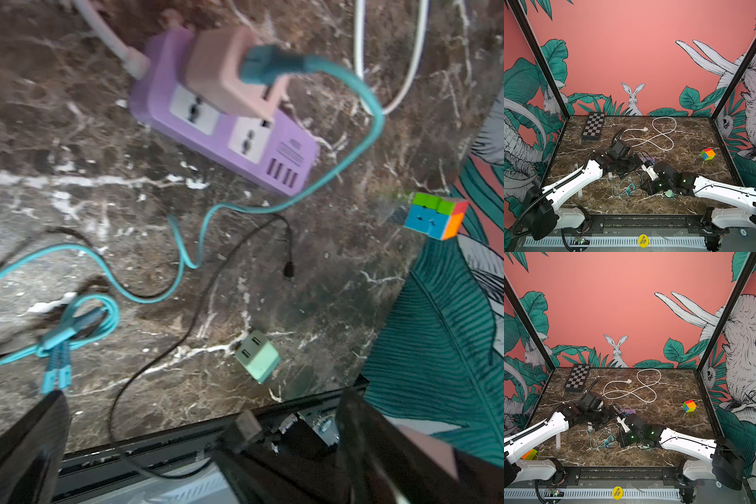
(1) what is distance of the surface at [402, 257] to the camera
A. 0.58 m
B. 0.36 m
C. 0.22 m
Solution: A. 0.58 m
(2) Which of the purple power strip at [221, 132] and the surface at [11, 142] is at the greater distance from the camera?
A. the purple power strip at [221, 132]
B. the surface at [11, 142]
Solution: A. the purple power strip at [221, 132]
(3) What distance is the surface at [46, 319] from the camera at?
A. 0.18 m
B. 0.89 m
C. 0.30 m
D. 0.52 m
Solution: A. 0.18 m
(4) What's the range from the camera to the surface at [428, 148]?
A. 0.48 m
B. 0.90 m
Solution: A. 0.48 m
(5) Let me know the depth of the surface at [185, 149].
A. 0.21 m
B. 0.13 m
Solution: A. 0.21 m
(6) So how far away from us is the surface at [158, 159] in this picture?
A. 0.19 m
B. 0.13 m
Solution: A. 0.19 m
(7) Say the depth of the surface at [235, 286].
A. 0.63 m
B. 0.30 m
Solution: B. 0.30 m
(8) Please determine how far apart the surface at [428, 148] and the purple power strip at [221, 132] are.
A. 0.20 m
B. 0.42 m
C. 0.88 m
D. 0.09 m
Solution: B. 0.42 m
